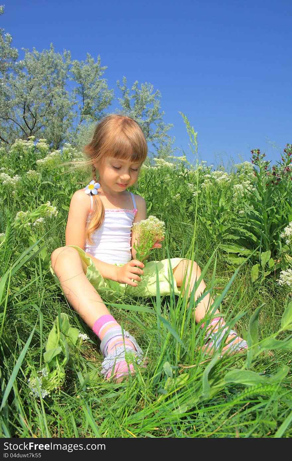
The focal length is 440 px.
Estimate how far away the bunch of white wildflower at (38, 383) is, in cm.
60.6
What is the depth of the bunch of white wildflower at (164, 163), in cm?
203.7
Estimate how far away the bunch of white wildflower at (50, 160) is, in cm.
149.6
